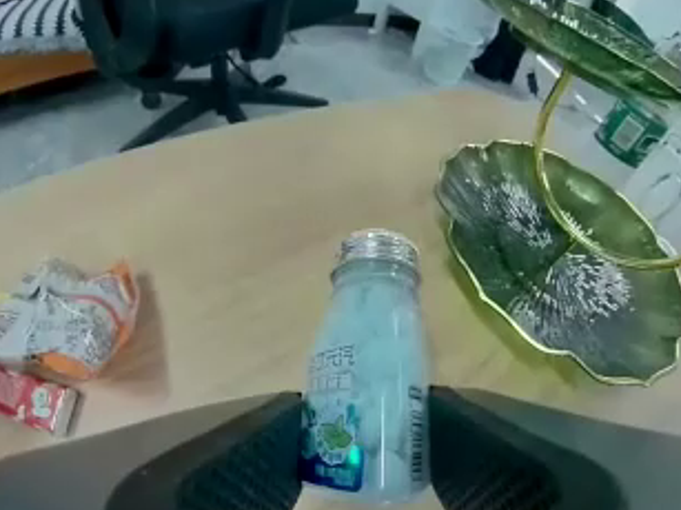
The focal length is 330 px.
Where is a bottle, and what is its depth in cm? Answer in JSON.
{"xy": [364, 391], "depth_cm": 8.9}
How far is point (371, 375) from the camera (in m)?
0.092
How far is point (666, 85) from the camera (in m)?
0.115
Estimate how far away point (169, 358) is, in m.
0.165
